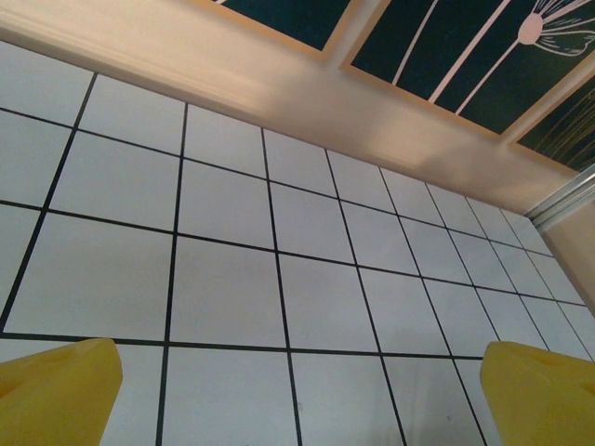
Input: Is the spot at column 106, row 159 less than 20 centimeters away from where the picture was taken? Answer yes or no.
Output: no
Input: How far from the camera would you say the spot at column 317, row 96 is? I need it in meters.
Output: 0.50
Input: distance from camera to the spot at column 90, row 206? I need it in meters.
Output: 0.30
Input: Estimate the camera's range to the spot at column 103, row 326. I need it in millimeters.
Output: 253
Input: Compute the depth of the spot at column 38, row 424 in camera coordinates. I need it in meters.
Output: 0.07
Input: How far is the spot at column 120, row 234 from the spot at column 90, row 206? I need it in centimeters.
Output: 3
